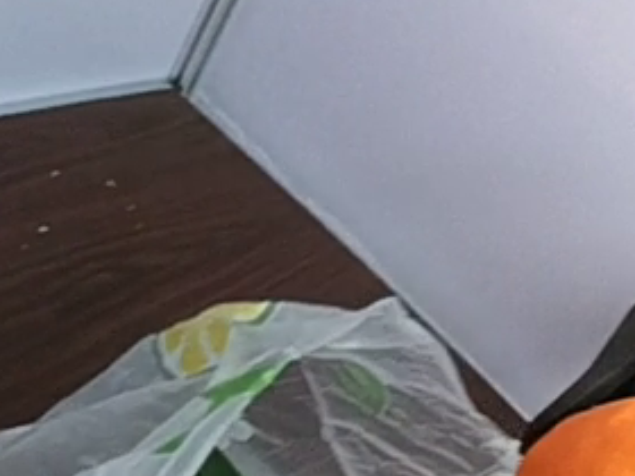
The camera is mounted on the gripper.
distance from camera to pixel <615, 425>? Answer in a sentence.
In camera coordinates, pixel <615, 425> has a depth of 8.4 inches.

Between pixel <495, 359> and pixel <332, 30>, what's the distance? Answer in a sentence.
The straight-line distance between pixel <495, 359> and pixel <332, 30> is 16.9 inches.

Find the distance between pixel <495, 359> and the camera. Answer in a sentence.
The distance between the lens and pixel <495, 359> is 34.3 inches.

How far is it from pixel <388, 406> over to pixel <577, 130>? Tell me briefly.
Straight-line distance, pixel <388, 406> to pixel <577, 130>: 18.6 inches.

